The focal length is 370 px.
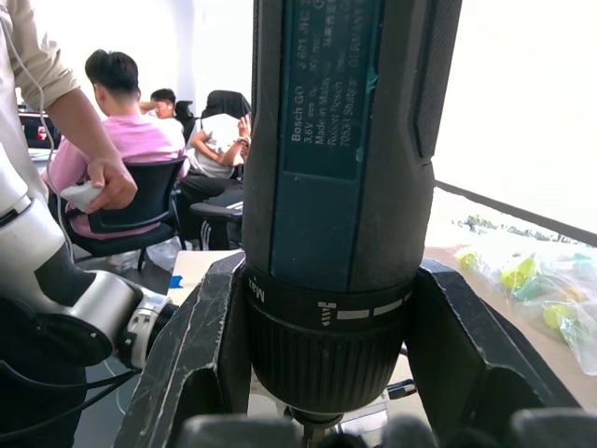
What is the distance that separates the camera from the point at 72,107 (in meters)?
0.706

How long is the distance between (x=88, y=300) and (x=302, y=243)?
302mm

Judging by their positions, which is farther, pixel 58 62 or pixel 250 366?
pixel 58 62

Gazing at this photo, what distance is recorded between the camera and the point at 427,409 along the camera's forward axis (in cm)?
7.6

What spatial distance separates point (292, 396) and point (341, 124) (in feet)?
0.202

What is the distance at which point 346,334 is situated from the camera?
0.072m

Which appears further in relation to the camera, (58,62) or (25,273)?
(58,62)

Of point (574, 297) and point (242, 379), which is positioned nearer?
point (242, 379)

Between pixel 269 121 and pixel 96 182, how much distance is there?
70.7cm

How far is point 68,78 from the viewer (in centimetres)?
70.7

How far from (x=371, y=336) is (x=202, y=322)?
0.034m

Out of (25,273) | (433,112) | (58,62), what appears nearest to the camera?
(433,112)

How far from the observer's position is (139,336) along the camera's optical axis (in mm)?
311

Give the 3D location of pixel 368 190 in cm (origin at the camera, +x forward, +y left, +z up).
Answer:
(6.3, -1.2, 0.5)

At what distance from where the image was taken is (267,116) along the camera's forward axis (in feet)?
0.208

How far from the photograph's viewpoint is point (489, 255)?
66.5cm

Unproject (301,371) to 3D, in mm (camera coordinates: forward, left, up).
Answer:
(79, -1, -32)

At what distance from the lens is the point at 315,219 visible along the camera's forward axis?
0.065 metres

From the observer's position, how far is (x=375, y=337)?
0.075 meters

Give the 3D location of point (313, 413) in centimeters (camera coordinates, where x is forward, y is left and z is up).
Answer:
(9.0, -0.4, -4.7)

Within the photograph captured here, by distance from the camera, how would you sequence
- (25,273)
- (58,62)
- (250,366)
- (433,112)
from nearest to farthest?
(433,112) < (250,366) < (25,273) < (58,62)
